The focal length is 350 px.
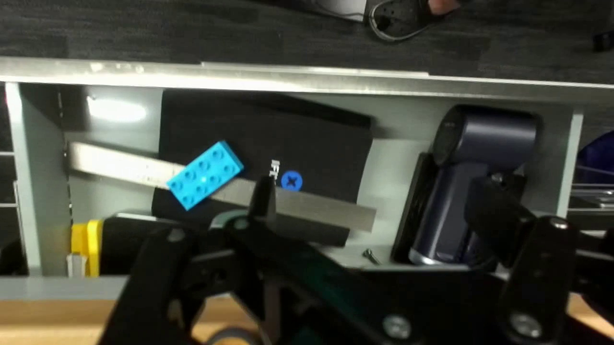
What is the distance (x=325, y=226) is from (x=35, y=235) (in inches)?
10.53

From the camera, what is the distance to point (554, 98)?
333 mm

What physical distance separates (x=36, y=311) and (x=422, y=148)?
1.225ft

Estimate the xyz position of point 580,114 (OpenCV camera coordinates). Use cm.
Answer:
(26.3, -5.8, 34.2)

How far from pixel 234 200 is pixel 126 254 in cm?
12.5

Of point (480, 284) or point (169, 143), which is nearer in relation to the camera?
point (480, 284)

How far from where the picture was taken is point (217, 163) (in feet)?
1.14

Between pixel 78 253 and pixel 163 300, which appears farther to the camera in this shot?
pixel 78 253

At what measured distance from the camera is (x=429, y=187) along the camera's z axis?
379mm

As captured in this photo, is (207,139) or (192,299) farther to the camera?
(207,139)

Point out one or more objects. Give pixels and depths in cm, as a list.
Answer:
- drawer (312, 81): 31.0 cm

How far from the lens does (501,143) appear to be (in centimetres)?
34.2

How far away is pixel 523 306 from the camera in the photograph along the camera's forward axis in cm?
7.2

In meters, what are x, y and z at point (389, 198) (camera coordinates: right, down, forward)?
(0.090, 0.027, 0.395)

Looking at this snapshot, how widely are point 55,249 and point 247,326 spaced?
0.767 feet

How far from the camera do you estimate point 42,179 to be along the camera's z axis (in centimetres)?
32.5

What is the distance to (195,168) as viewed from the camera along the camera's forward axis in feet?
1.14

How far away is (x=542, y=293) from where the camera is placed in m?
0.08
